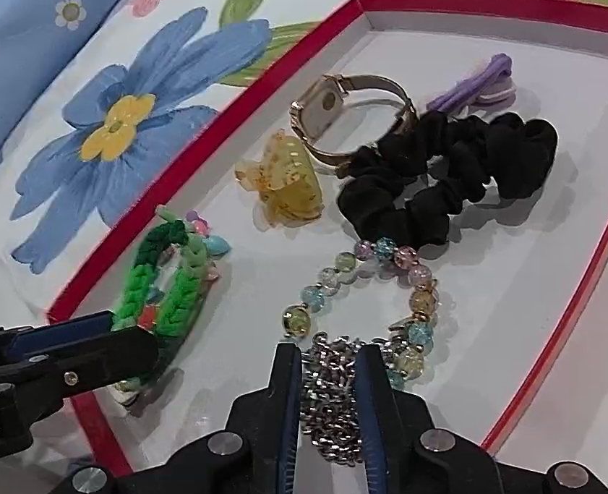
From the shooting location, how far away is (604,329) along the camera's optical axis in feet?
0.373

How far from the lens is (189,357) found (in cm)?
18.8

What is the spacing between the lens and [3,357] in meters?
0.164

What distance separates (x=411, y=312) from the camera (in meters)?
0.149

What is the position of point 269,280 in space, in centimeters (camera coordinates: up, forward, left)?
(-1.5, 19.2, 1.5)

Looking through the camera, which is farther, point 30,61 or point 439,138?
point 30,61

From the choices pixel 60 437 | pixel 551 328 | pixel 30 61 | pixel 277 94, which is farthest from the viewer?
pixel 30 61

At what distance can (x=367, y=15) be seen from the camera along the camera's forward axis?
0.898ft

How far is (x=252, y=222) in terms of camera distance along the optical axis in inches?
8.62

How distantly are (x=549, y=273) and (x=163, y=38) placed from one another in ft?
1.317

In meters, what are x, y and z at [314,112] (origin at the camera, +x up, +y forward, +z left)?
(0.070, 0.226, -0.005)

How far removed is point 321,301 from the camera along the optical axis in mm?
169

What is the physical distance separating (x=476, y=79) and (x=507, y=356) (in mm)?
121

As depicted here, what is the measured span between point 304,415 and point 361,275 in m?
0.058

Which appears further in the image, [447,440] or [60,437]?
[60,437]

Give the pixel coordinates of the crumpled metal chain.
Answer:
(327,411)

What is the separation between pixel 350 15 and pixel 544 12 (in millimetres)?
134

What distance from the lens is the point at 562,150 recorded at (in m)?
0.156
